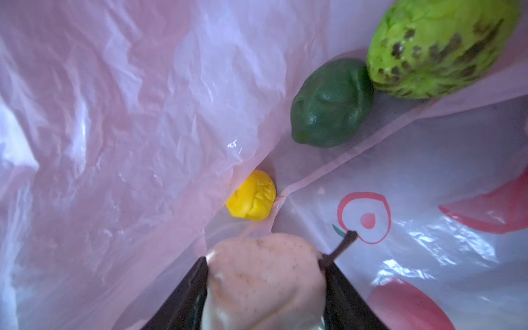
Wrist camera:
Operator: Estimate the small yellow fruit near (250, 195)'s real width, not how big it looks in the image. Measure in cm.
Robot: 6.0 centimeters
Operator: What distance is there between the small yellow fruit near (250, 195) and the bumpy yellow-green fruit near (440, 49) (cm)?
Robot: 18.8 centimeters
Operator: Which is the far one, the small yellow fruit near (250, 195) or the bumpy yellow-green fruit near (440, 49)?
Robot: The small yellow fruit
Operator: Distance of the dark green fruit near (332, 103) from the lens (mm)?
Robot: 152 millimeters
